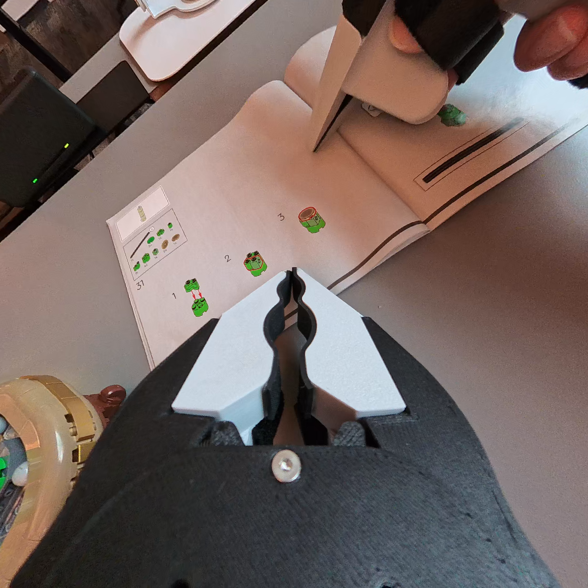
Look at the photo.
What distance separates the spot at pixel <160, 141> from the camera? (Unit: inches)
That's 9.2 in.
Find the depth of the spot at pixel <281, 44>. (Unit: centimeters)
Around 21.5 cm.
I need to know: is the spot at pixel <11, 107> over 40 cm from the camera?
nope
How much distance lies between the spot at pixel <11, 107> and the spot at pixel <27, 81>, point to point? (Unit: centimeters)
About 2.8 cm.
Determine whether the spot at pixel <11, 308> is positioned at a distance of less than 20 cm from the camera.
nope
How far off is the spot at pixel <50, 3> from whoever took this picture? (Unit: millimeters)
Around 2539 mm.
